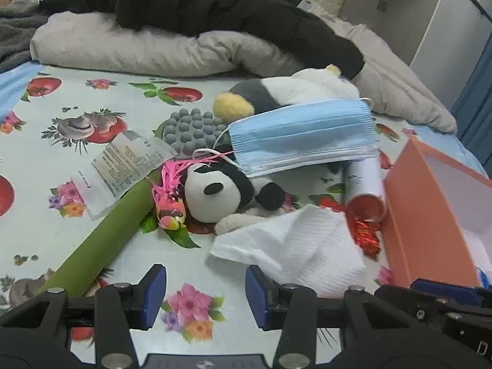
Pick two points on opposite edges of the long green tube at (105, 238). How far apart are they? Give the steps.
True size ≈ 3.4 cm
Edge pixels: (94, 228), (121, 252)
Size in pixels = √((121 - 94)² + (252 - 228)²) = 36 px
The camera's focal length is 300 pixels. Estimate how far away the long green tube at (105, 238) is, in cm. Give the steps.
Distance from the camera = focal length · true size / size in pixels = 300 · 3.4 / 36 = 28.3 cm
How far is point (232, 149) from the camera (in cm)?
34.0
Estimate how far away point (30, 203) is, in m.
0.294
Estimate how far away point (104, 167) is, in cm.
32.9
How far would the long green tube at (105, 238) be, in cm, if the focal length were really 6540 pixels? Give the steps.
Distance from the camera = focal length · true size / size in pixels = 6540 · 3.4 / 36 = 617.7 cm
